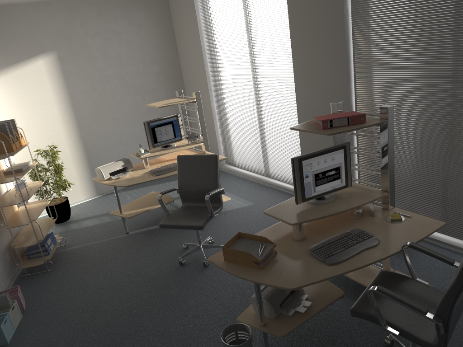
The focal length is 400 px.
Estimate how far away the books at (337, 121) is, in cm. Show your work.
Edges: (315, 123), (366, 115)
Actual size: about 38.8 cm
Apparent size = sqrt((366 - 315)^2 + (123 - 115)^2) = 52 px
Distance from the camera = focal length * actual size / apparent size = 400 * 38.8 / 52 = 298.5 cm
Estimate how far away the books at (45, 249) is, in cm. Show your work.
Edges: (27, 258), (56, 239)
Actual size: about 41.9 cm
Apparent size = sqrt((56 - 27)^2 + (258 - 239)^2) = 35 px
Distance from the camera = focal length * actual size / apparent size = 400 * 41.9 / 35 = 478.9 cm
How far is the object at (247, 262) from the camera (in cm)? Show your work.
Edges: (224, 260), (277, 252)
Actual size: about 37.6 cm
Apparent size = sqrt((277 - 224)^2 + (260 - 252)^2) = 54 px
Distance from the camera = focal length * actual size / apparent size = 400 * 37.6 / 54 = 278.5 cm
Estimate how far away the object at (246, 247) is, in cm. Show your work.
Edges: (226, 242), (270, 252)
Actual size: about 31.7 cm
Apparent size = sqrt((270 - 226)^2 + (252 - 242)^2) = 45 px
Distance from the camera = focal length * actual size / apparent size = 400 * 31.7 / 45 = 281.8 cm
